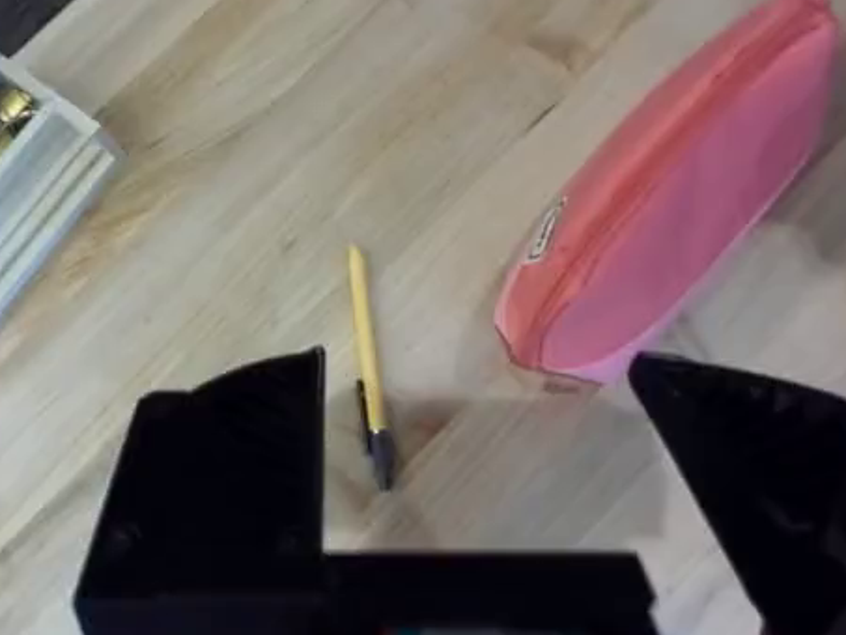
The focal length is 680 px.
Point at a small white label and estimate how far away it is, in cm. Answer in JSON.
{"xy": [548, 223], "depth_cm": 35.3}
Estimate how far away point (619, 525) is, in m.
0.36
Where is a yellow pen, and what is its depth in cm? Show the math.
Position in the image: (378, 436)
Edges: (348, 251), (386, 487)
Span in pixels = sqrt((386 - 348)^2 + (487 - 251)^2) = 239 px
True span: about 14.1 cm
Depth = focal length * true span / span in pixels = 680 * 14.1 / 239 = 40.1 cm
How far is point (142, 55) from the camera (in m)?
0.48
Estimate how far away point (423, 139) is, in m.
0.43
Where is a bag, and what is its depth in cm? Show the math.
Position in the image: (676, 185)
Edges: (521, 363), (830, 10)
Span in pixels = sqrt((830 - 521)^2 + (363 - 10)^2) = 469 px
True span: about 22.4 cm
Depth = focal length * true span / span in pixels = 680 * 22.4 / 469 = 32.5 cm
